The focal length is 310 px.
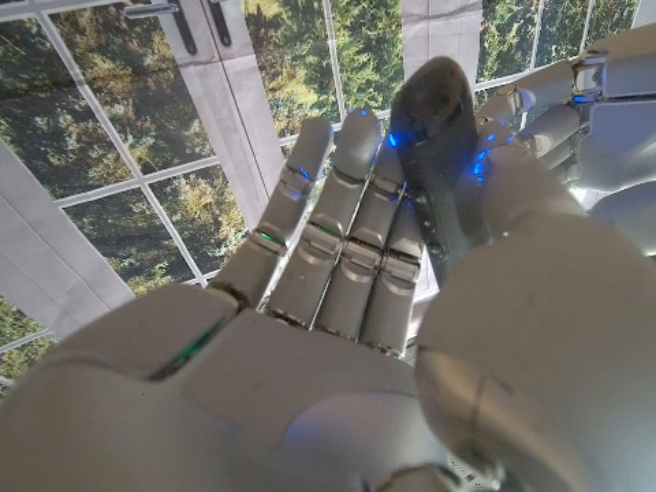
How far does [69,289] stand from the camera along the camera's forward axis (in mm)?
560

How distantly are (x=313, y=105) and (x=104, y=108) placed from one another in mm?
279

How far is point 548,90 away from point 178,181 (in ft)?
1.63

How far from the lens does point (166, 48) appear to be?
0.42m

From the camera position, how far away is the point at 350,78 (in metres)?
0.50

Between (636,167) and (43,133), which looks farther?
(43,133)

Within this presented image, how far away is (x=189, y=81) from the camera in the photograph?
0.45m

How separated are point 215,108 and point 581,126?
0.45 meters

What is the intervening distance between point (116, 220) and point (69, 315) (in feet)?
0.67

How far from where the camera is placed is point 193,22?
0.41m

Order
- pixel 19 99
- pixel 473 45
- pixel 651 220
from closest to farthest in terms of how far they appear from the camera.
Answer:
pixel 651 220 < pixel 19 99 < pixel 473 45

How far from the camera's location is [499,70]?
0.55m

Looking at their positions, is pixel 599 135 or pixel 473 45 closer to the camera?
pixel 599 135

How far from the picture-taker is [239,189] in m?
0.54

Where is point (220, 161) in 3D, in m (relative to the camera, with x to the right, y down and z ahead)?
(-0.167, -0.123, 0.512)

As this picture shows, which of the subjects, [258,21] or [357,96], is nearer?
[258,21]

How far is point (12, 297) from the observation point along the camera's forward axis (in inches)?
21.36

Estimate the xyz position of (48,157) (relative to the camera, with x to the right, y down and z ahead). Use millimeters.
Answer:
(-369, -107, 452)

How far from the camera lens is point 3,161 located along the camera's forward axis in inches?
17.52

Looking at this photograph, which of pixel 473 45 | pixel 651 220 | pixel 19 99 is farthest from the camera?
pixel 473 45

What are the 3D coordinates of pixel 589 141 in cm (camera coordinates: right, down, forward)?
(17.1, -6.3, 18.6)

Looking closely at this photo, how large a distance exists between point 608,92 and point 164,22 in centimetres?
46.7

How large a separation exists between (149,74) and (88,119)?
0.324ft
